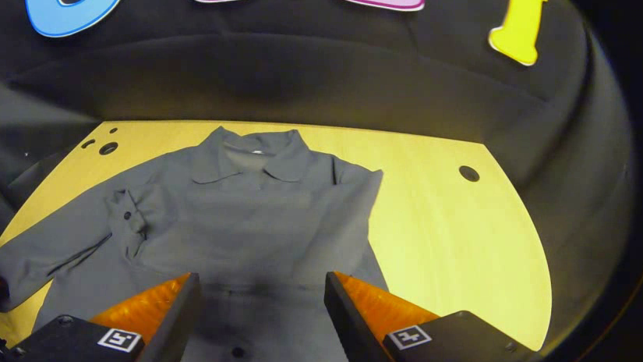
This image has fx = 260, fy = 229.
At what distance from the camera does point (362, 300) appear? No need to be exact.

11cm

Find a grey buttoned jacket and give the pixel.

(256, 228)

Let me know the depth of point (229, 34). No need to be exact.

33cm

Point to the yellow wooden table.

(458, 243)

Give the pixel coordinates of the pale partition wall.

not in the image

